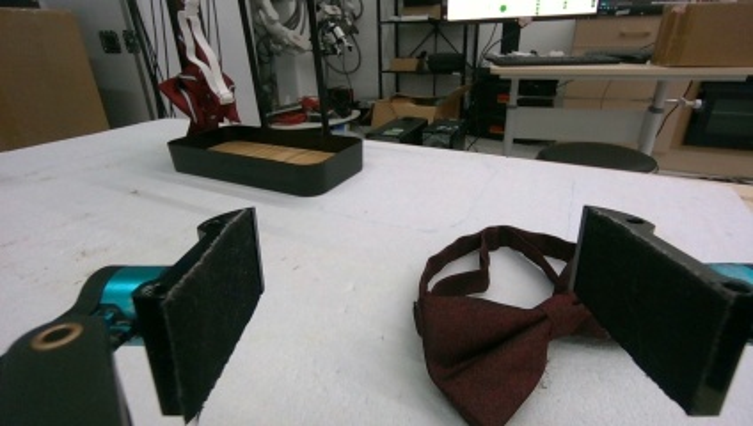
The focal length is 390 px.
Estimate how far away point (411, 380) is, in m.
0.164
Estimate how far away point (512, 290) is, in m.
0.217
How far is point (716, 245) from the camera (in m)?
0.253
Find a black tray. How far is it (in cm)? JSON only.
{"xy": [299, 180], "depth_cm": 33.8}
